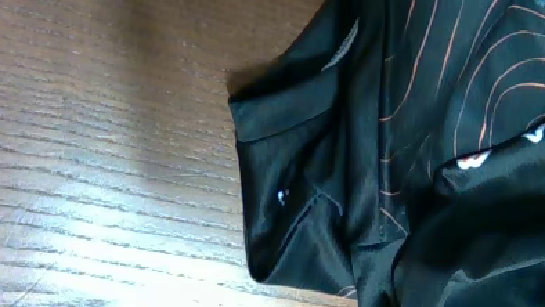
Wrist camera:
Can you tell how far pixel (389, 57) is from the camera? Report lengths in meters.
0.160
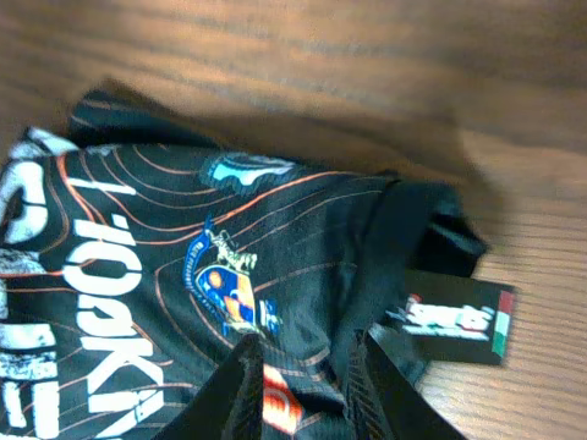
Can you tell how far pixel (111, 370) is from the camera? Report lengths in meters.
0.202
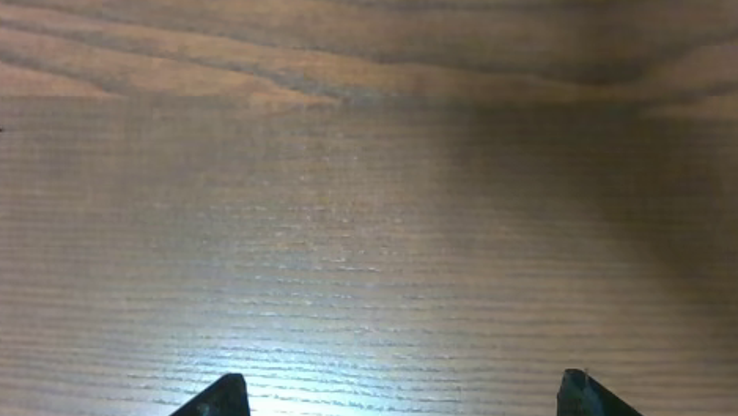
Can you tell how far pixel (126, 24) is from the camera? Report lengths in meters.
0.249
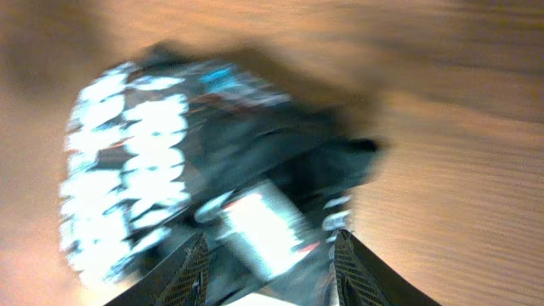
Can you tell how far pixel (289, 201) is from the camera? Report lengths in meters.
0.189
